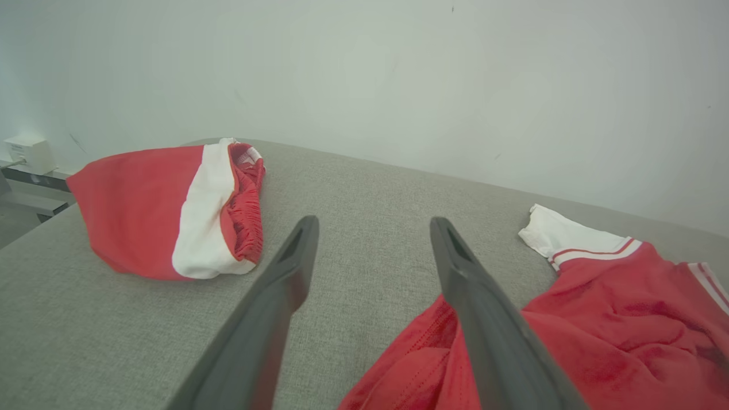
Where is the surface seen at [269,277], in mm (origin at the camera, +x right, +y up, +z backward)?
(-27, -20, -77)

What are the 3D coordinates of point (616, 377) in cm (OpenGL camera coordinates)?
(16.0, -10.9, -16.2)

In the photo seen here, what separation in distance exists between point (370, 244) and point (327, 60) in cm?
44.3

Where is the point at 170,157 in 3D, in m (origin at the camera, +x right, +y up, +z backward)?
(-0.212, 0.052, -0.298)

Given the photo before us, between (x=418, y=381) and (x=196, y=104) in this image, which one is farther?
(x=196, y=104)

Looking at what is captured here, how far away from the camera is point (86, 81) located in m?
0.60

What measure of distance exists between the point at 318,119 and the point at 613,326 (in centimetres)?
57.6

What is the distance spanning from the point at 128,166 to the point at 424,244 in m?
0.31

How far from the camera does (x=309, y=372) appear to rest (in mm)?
168

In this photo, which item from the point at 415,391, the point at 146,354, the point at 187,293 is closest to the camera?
the point at 415,391

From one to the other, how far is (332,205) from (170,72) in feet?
1.80

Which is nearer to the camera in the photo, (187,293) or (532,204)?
(187,293)

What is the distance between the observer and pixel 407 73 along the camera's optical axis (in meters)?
0.55

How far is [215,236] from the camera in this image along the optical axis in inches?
7.72

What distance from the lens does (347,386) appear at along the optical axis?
0.17 metres

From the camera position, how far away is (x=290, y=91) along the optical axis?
0.59 m

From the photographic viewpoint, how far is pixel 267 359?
0.206ft

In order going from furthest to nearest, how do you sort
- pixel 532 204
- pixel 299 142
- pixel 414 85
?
pixel 299 142
pixel 414 85
pixel 532 204

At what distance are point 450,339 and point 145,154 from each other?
34.9 cm

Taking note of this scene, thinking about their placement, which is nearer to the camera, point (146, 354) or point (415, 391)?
point (415, 391)

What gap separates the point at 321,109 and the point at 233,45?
0.693ft

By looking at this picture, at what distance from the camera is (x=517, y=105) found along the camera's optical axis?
56.4 cm

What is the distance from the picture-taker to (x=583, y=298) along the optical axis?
0.746 ft
